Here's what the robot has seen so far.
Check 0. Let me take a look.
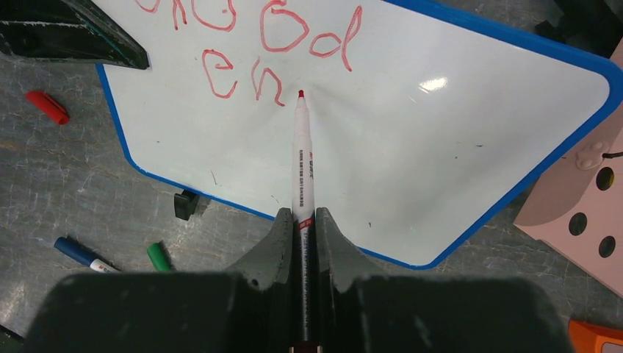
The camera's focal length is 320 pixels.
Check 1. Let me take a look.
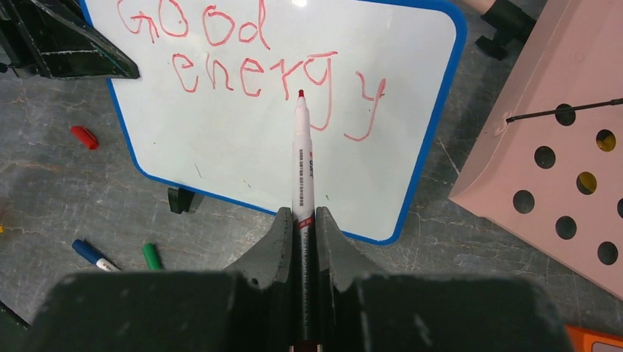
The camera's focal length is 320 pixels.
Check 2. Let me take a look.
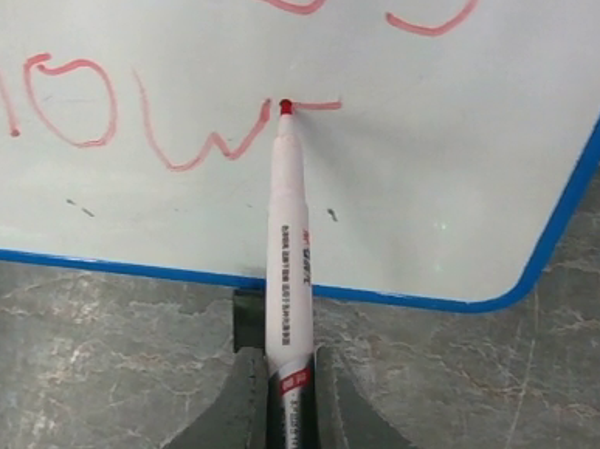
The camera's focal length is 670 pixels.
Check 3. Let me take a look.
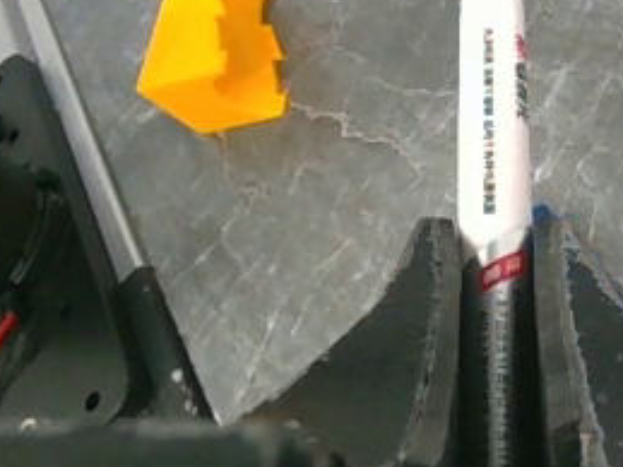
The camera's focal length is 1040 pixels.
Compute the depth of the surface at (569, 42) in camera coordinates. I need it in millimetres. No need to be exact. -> about 287 mm
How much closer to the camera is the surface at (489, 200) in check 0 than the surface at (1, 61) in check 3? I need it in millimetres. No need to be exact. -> 276 mm
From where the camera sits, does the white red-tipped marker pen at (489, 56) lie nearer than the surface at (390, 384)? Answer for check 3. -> no
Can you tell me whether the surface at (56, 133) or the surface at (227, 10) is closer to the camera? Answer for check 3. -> the surface at (227, 10)
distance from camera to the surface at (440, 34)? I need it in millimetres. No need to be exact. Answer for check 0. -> about 151 mm
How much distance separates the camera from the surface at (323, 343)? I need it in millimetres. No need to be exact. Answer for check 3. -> about 301 mm
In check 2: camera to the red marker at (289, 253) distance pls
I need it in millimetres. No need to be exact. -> about 151 mm
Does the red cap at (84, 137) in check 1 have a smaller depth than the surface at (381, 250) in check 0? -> no
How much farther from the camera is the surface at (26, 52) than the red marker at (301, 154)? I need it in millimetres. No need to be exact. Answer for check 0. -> about 46 mm
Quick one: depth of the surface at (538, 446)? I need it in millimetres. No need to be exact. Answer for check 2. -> about 258 mm
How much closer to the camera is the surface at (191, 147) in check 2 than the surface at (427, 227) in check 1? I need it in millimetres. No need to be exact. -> 127 mm
